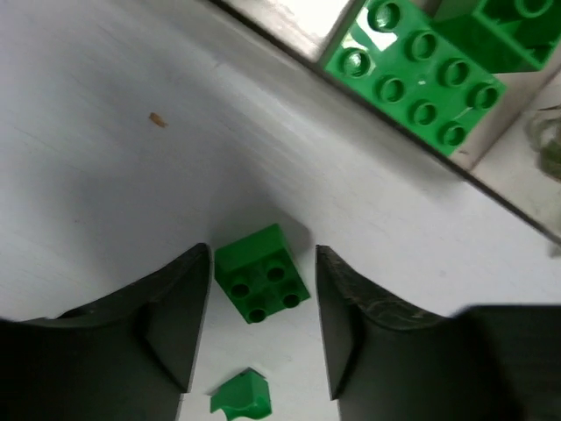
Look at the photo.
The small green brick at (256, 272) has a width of 0.029 metres.
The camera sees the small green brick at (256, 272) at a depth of 0.136 metres.
